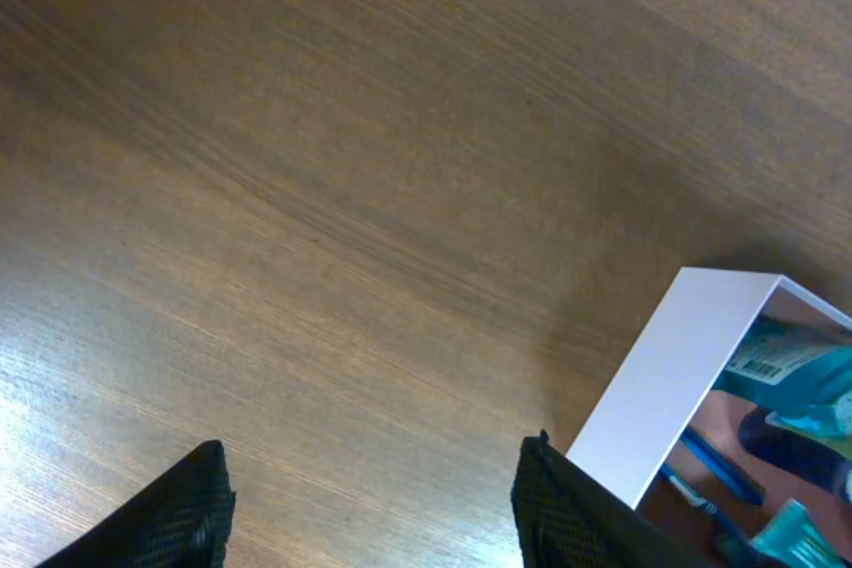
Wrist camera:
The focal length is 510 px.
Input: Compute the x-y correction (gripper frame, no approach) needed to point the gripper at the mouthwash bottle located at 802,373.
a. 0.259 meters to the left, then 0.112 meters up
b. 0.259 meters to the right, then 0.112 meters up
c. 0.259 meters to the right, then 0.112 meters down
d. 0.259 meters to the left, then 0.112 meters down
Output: c
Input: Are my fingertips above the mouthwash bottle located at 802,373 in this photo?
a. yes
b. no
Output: b
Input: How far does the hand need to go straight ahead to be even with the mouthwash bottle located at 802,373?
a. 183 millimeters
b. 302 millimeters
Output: a
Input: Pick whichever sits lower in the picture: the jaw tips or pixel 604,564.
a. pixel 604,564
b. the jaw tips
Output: a
